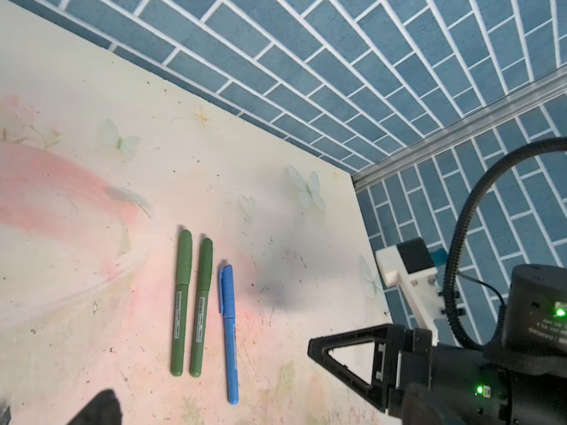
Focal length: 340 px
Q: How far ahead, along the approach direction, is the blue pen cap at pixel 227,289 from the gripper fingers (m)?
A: 0.252
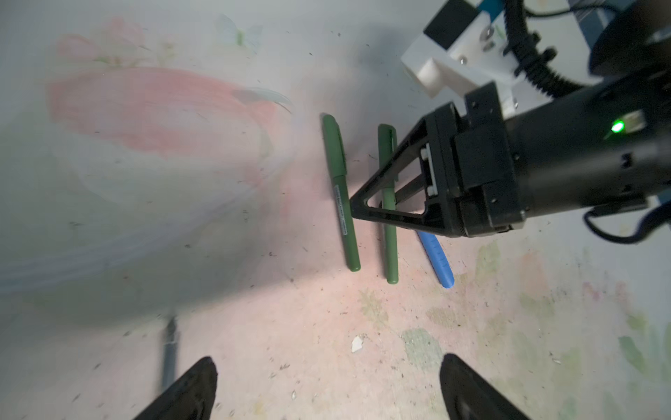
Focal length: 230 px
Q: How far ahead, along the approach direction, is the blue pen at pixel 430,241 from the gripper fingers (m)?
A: 0.135
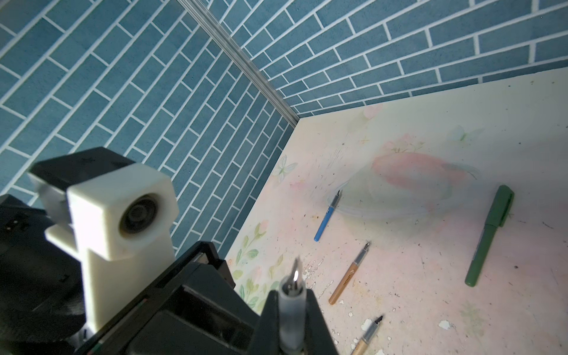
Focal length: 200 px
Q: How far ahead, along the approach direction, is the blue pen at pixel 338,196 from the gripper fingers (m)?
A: 0.344
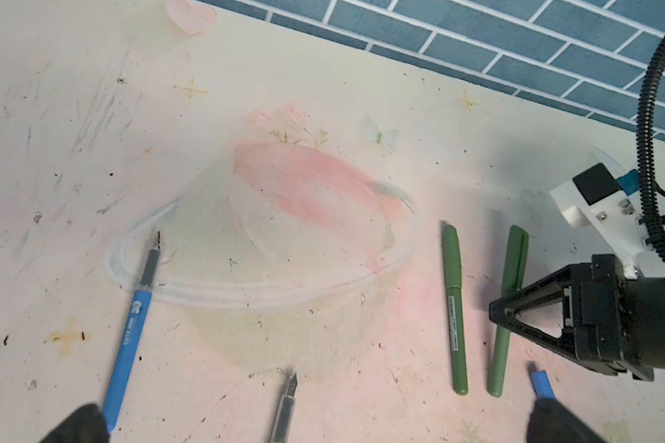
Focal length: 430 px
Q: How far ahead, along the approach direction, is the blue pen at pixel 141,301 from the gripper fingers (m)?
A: 0.170
